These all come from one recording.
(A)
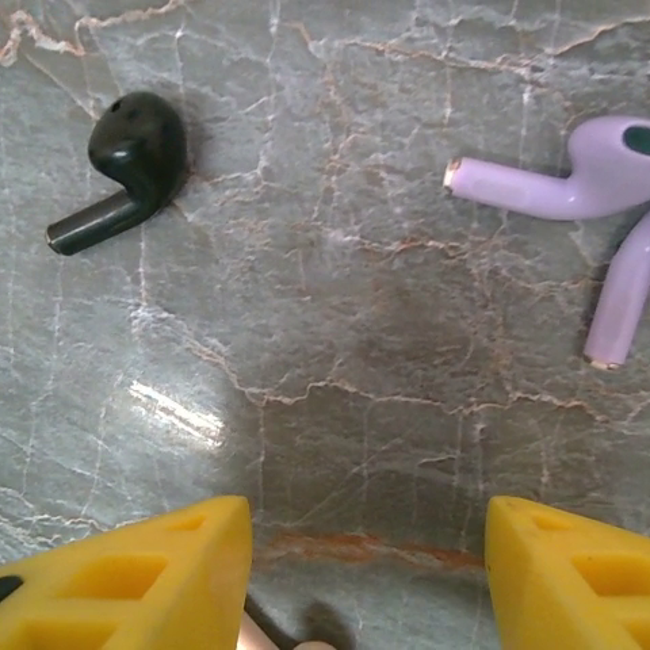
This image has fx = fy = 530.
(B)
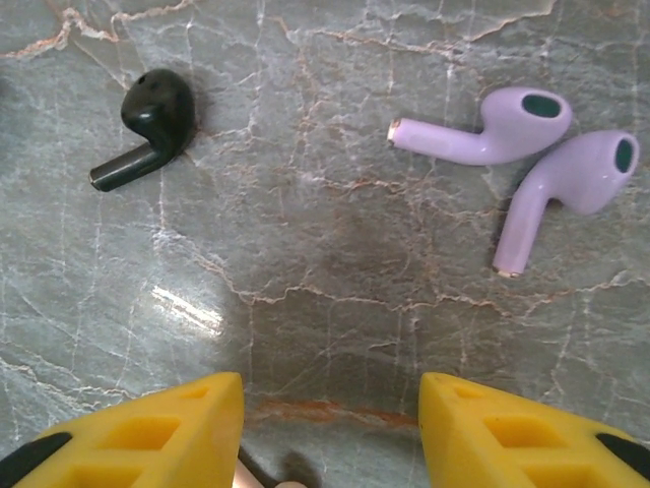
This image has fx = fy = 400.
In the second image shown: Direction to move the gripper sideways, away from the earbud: right.
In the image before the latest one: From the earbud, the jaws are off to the right as seen in the photo.
